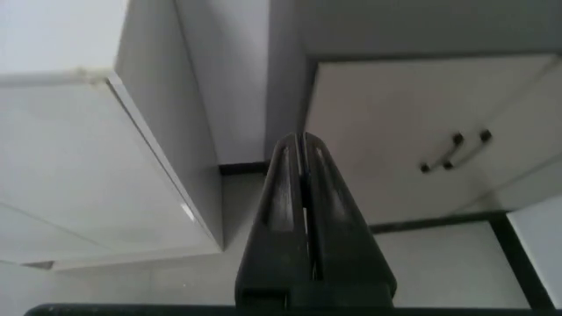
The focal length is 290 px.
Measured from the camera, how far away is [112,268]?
95.7 centimetres

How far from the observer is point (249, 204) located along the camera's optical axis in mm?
1092

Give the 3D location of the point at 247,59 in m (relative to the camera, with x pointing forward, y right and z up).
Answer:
(0.693, -0.078, 0.235)

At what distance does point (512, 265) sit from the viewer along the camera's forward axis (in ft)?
3.714

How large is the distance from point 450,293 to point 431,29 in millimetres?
1047

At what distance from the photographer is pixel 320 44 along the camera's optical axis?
0.343m

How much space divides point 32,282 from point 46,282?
43mm

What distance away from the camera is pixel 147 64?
367 millimetres

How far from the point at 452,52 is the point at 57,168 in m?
0.547

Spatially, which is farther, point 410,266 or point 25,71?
point 410,266

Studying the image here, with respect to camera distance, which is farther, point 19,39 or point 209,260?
point 209,260

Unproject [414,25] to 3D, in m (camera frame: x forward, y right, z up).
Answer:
(0.400, 0.189, 0.185)

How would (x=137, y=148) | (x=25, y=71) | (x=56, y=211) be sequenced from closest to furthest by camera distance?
(x=25, y=71) < (x=137, y=148) < (x=56, y=211)

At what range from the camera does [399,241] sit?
1121mm

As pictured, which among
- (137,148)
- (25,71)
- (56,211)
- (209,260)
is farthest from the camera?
(209,260)

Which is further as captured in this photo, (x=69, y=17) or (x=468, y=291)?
(x=468, y=291)

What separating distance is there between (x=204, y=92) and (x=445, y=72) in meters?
0.568

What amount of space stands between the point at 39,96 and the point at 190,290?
854 mm

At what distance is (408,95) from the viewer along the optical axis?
0.400 metres

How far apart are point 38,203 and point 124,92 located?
33.3 centimetres

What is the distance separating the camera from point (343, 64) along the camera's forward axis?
33.3cm

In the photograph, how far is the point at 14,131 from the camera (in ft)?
1.016

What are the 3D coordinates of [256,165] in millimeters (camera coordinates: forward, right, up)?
(1122, -89, -33)
